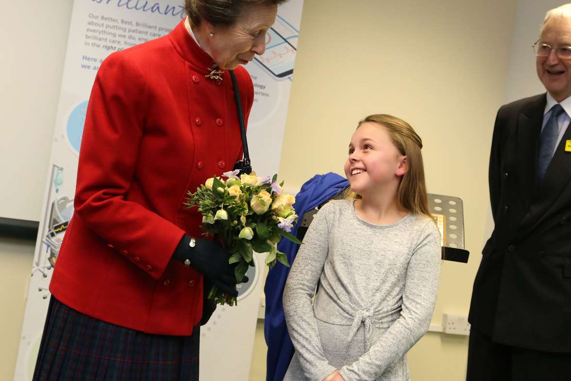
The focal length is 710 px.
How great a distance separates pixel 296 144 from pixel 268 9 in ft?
6.92

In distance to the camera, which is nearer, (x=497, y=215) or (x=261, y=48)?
(x=261, y=48)

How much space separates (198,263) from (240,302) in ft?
6.05

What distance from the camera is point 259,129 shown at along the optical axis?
3391 millimetres

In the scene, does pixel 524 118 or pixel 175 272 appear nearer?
pixel 175 272

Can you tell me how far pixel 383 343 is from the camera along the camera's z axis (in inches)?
77.8

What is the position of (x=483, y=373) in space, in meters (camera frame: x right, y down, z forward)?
(0.71, 0.65, 2.54)

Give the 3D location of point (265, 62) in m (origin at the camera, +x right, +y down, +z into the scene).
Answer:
(-0.10, -0.62, 3.43)

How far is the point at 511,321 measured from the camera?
7.86 feet

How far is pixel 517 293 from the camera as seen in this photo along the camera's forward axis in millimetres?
2411

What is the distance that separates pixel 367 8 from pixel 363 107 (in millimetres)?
531

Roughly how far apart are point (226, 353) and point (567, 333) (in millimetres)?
1640

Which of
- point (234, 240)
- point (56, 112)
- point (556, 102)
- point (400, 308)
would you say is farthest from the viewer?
point (56, 112)

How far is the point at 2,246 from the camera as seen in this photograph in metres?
3.44

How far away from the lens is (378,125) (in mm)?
2214

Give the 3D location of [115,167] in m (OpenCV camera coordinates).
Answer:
(-0.37, -0.05, 1.58)

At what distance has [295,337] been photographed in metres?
2.05

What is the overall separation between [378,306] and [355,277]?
0.34ft

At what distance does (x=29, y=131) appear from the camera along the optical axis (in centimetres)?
340

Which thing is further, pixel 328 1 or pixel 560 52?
pixel 328 1

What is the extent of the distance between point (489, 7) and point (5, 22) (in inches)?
100

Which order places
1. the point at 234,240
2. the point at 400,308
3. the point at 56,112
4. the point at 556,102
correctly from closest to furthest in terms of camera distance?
the point at 234,240, the point at 400,308, the point at 556,102, the point at 56,112

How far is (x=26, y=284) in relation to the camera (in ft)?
11.4
